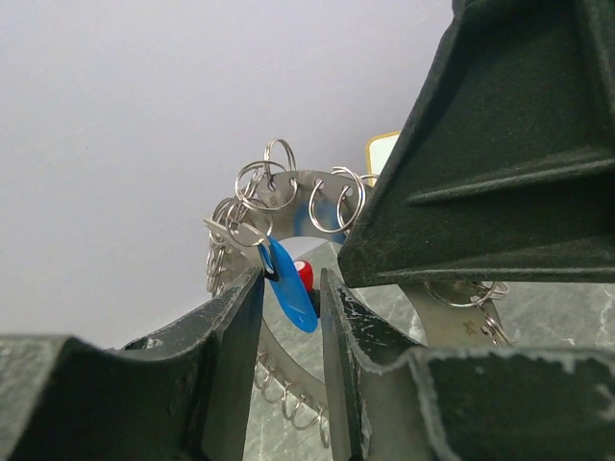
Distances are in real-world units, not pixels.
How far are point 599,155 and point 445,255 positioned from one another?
0.139 feet

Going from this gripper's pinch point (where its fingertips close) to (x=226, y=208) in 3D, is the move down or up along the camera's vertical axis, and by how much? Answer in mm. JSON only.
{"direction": "up", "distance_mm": 29}

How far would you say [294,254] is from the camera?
0.685 m

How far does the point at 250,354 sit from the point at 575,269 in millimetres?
92

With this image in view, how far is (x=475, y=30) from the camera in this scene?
0.258 feet

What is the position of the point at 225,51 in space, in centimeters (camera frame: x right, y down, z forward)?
(-11.5, -25.8, 53.0)

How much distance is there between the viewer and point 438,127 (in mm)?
94

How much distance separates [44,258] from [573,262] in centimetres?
60.1

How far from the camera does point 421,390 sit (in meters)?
0.033

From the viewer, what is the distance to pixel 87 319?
1.836 ft

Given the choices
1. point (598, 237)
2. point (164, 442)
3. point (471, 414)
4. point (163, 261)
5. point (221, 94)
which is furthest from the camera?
point (163, 261)

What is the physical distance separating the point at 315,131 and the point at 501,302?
0.383m

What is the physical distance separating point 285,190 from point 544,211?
0.085m

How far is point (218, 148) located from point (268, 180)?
45.5cm

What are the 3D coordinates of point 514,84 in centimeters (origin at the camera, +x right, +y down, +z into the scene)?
(4.6, -3.3, 8.2)

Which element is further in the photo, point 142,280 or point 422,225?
point 142,280

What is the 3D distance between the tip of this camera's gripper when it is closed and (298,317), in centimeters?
1.7

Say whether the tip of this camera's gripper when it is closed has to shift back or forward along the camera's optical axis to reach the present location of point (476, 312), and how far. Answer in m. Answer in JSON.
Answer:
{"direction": "back", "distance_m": 0.031}

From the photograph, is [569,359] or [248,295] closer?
[569,359]

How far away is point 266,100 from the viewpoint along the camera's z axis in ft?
1.896

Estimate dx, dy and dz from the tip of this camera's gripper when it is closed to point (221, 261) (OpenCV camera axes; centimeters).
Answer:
(-4.0, -0.6, 2.3)

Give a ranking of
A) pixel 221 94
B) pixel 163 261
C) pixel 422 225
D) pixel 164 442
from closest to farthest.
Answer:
pixel 164 442
pixel 422 225
pixel 221 94
pixel 163 261

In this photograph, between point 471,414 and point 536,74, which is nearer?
point 471,414

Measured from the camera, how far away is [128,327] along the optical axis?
0.590 metres

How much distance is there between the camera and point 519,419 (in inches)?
1.20

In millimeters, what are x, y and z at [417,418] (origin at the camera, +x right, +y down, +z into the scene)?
(10, 17, 34)

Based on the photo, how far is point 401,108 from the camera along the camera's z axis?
685 mm
